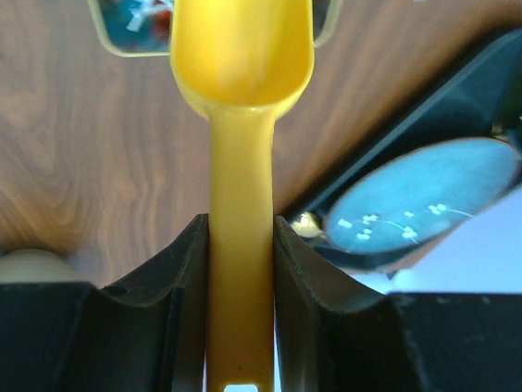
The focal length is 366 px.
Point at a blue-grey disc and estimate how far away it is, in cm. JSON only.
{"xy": [422, 193], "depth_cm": 42.4}
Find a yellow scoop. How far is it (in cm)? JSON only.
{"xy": [242, 31], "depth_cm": 12.4}
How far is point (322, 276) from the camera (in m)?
0.082
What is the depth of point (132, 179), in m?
0.328
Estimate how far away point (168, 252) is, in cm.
10.0
